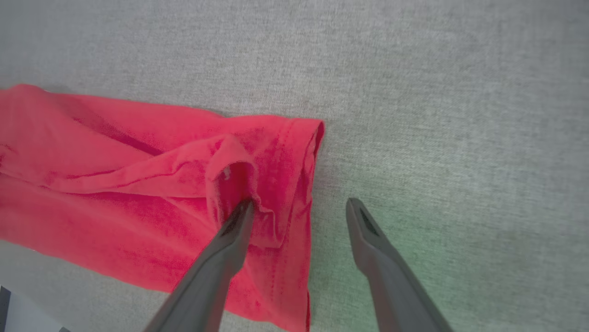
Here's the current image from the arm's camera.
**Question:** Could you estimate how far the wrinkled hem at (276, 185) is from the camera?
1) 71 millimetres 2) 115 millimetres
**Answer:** 2)

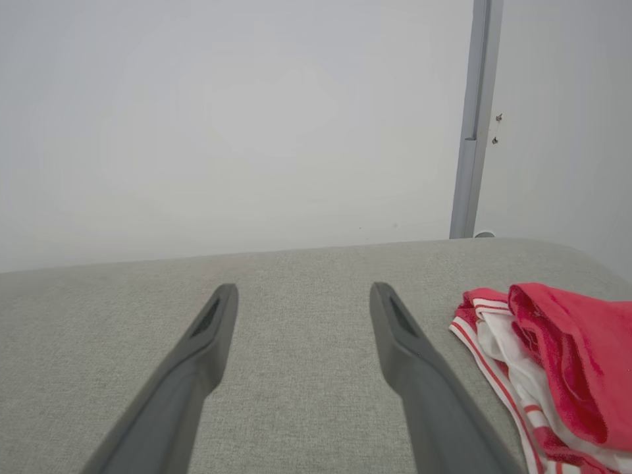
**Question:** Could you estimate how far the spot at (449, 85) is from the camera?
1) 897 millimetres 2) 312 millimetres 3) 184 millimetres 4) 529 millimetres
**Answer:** 4)

